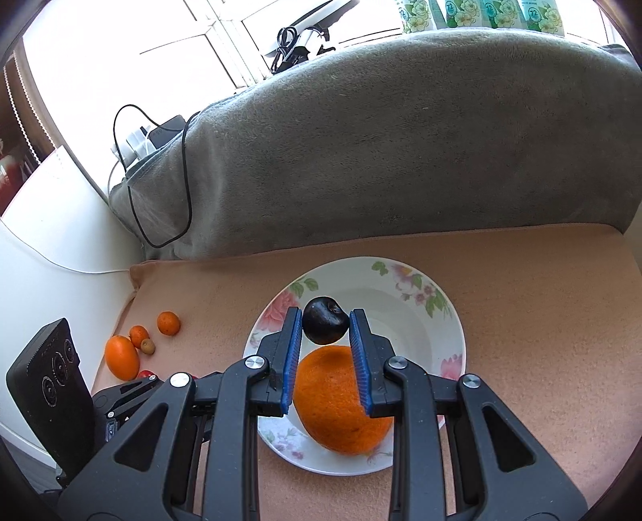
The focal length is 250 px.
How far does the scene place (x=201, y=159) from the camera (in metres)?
0.218

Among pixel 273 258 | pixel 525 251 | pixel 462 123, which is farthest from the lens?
pixel 273 258

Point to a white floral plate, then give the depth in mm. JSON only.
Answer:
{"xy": [437, 321], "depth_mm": 158}

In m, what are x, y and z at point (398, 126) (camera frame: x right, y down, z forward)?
(0.052, -0.086, 0.147)

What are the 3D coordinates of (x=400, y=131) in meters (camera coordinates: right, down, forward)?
(0.053, -0.084, 0.150)

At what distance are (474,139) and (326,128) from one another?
10.7 centimetres

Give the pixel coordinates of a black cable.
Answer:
(187, 192)

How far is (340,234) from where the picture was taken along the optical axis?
25.4 cm

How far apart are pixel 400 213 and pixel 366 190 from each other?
0.131ft

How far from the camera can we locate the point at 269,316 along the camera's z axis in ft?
0.724

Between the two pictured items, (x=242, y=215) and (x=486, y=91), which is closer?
(x=486, y=91)

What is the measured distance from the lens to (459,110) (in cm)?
12.4

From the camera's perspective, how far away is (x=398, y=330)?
7.18 inches

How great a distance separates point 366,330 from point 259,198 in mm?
164

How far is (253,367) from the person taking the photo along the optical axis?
7.4cm

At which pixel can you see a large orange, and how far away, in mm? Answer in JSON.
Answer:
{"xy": [341, 405], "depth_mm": 106}

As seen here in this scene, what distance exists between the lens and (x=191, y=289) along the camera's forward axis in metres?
0.351

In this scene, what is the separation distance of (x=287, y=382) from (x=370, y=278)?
0.488 feet

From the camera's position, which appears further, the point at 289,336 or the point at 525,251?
the point at 525,251

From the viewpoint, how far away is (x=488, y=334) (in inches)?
5.96
